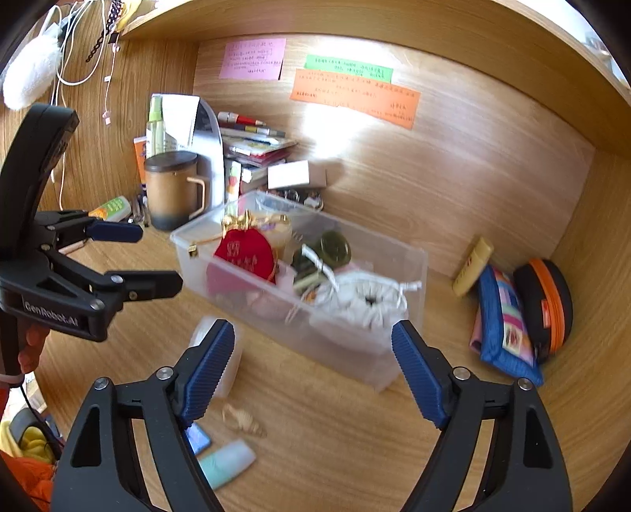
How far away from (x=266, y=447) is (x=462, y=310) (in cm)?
32.6

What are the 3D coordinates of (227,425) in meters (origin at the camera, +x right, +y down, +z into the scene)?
(-0.069, 0.134, 0.158)

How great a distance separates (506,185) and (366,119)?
0.242 metres

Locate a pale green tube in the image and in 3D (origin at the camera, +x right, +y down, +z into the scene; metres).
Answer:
(227, 461), at (-0.061, 0.144, 0.124)

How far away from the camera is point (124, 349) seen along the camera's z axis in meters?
0.181

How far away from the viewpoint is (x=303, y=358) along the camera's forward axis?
228mm

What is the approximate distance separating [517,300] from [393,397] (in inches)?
9.08

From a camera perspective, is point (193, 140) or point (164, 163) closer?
point (164, 163)

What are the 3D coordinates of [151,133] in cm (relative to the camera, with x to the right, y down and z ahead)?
(-26.5, -21.2, 29.7)

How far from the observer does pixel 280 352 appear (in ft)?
0.751

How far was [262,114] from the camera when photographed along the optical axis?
384mm

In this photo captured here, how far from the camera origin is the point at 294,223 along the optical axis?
1.127ft

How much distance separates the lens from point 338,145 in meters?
0.364

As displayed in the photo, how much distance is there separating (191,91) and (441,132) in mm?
515

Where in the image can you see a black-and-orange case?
[546, 303]

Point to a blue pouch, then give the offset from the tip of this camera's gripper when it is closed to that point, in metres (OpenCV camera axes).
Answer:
(505,323), offset (0.233, 0.038, 0.089)

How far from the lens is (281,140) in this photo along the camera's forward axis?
0.347m

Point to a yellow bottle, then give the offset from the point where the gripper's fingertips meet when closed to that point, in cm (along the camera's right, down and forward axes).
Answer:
(473, 266), offset (24.4, -2.9, 18.0)

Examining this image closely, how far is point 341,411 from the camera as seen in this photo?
0.187 meters

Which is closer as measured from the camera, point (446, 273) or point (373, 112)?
point (373, 112)
